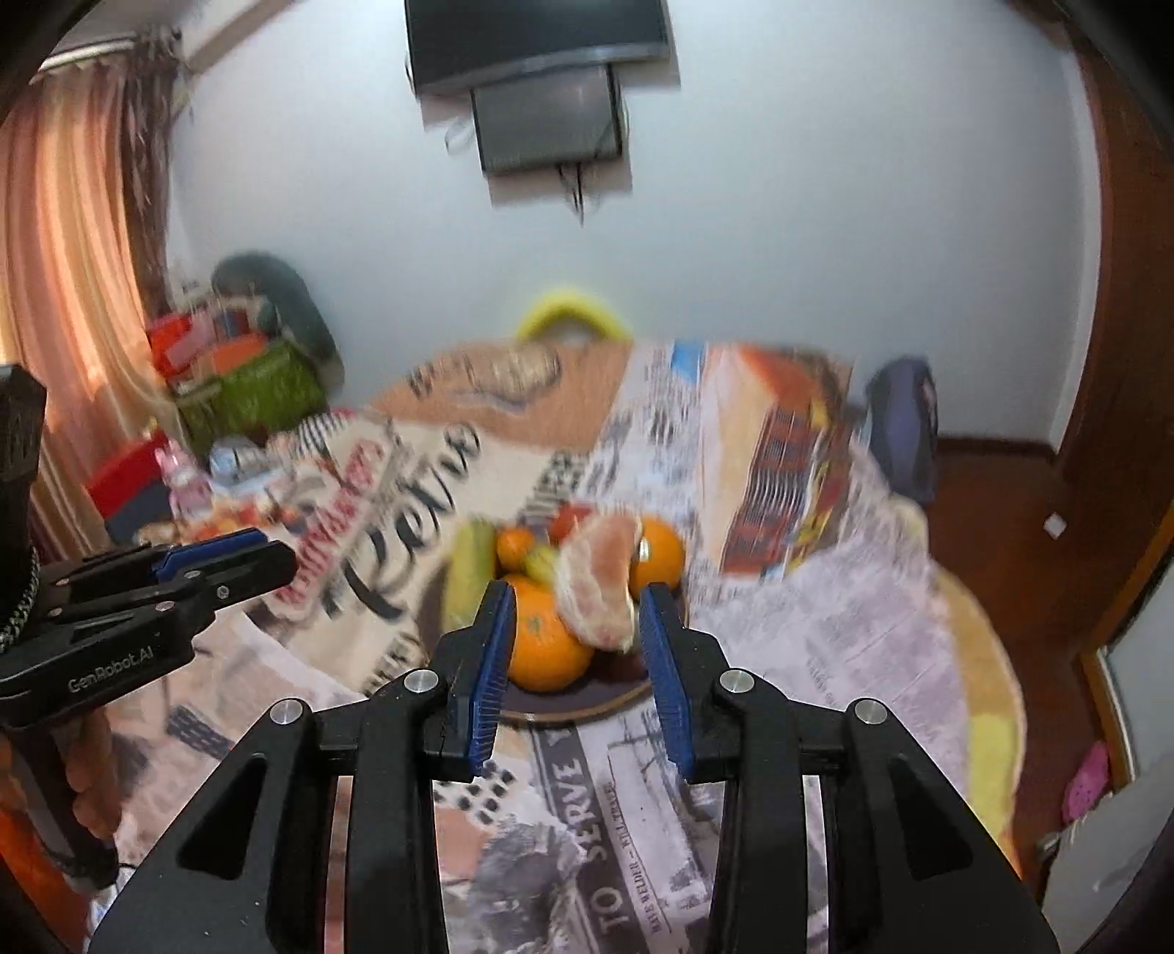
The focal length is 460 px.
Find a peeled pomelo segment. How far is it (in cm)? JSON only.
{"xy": [593, 601], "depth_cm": 25.0}
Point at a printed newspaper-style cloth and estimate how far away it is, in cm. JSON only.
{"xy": [580, 842], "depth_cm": 19.1}
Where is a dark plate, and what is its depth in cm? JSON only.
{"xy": [617, 680], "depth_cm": 27.0}
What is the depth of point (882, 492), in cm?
41.0
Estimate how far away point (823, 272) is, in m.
1.094
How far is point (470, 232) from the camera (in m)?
1.205
